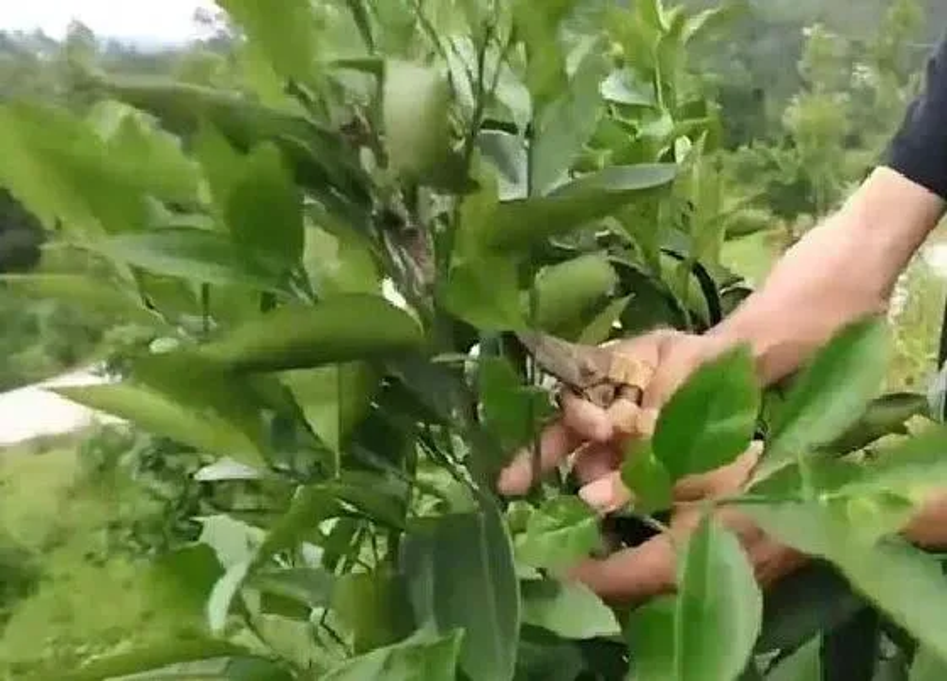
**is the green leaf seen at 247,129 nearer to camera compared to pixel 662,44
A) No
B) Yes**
B)

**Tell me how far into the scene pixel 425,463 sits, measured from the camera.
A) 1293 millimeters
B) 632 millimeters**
A)

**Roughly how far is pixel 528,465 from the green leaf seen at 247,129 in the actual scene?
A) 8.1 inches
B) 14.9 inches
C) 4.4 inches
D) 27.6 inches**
A)

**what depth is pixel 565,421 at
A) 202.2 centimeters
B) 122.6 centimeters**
B)

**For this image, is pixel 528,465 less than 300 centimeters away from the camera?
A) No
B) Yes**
B)

